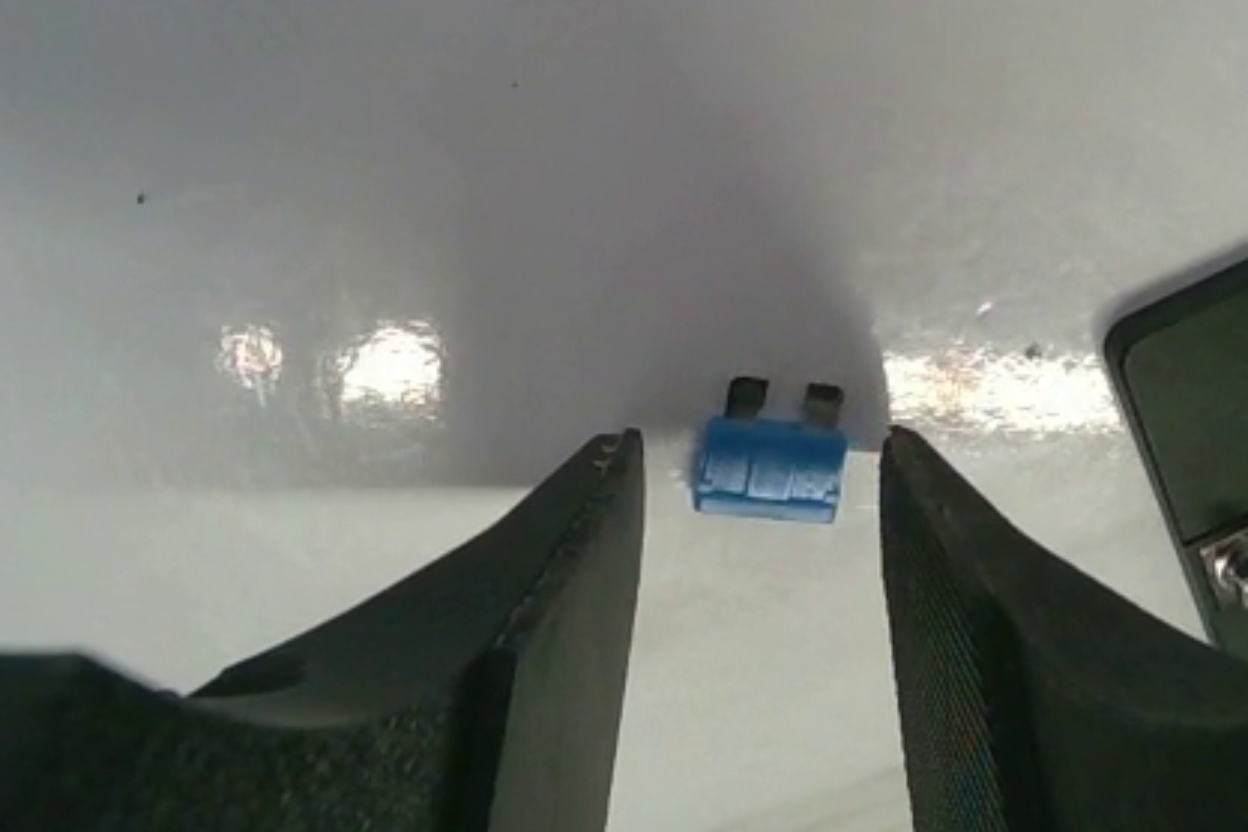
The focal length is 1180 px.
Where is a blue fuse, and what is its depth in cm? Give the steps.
Location: (764, 468)
Edge pixels: (701, 442), (844, 455)
Apparent size = sqrt((844 - 701)^2 + (455 - 442)^2) = 144 px
Real size ≈ 1.8 cm
Depth = focal length * real size / apparent size = 1180 * 1.8 / 144 = 14.8 cm
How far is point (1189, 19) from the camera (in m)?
0.137
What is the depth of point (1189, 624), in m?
0.176
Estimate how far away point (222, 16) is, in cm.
12.4
